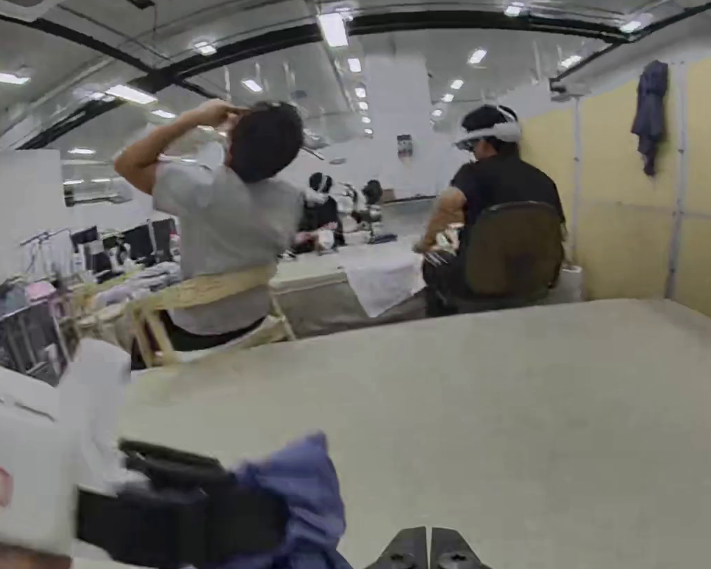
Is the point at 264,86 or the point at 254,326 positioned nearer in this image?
the point at 254,326

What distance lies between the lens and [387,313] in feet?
6.852

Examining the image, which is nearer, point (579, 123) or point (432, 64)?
point (579, 123)

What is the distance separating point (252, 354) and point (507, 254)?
88.4 cm

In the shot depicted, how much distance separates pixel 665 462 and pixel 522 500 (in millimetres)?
207

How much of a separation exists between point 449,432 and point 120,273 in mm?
6434

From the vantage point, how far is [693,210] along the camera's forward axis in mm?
1125

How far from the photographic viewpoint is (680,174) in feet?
3.880

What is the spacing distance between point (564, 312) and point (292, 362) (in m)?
0.732

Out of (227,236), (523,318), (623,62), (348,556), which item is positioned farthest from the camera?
(623,62)

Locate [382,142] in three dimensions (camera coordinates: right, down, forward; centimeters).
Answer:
(37.3, -234.8, 629.4)

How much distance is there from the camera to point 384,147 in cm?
630.5

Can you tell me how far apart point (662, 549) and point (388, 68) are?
700.6 cm

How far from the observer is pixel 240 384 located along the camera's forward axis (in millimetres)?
885

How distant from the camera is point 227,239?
120.6 centimetres

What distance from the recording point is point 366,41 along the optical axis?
235.68 inches

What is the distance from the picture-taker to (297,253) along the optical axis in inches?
122.01

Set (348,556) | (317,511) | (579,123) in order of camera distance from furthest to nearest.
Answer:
(579,123) > (348,556) > (317,511)

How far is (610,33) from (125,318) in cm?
799.7

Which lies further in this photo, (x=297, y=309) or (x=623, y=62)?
(x=623, y=62)

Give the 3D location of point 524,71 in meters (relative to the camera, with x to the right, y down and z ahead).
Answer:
(3.417, -4.947, 7.530)

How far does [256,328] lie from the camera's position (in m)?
1.477

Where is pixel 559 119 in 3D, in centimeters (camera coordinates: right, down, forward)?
(128.2, -116.9, 227.5)
